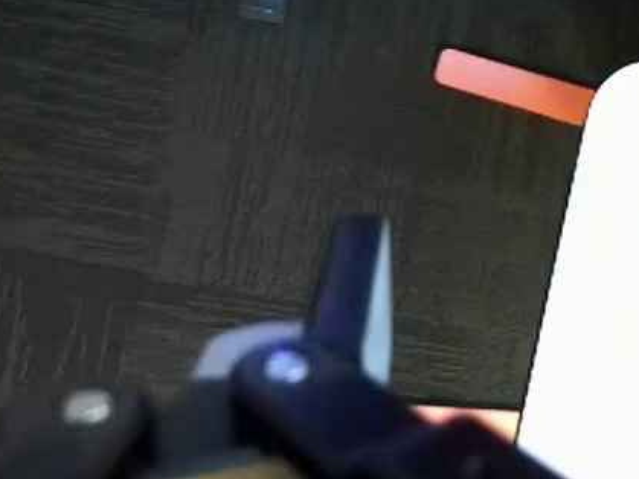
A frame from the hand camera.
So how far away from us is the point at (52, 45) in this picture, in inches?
About 49.4 inches from the camera.
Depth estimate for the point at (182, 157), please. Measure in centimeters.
About 127.5 centimeters from the camera.
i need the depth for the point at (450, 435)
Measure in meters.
The depth is 0.098 meters.
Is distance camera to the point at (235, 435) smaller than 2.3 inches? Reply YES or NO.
NO
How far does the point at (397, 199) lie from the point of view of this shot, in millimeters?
The depth is 1289 millimeters.
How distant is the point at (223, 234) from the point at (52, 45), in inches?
It's about 10.9 inches.
